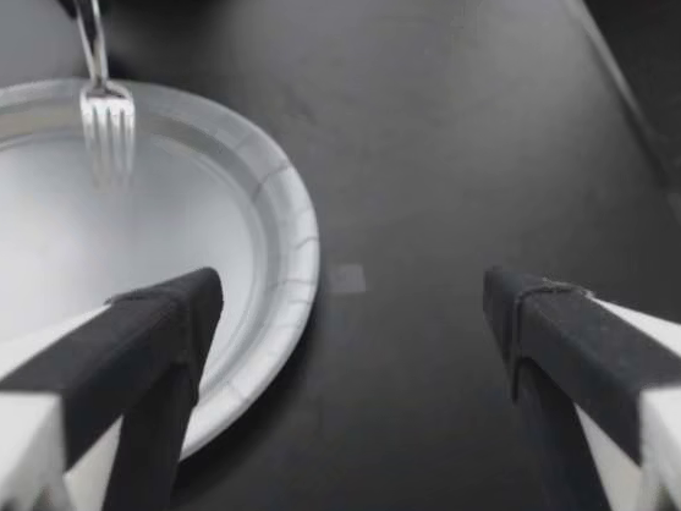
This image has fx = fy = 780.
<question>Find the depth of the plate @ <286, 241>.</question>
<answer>39.5 cm</answer>
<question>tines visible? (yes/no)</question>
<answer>yes</answer>
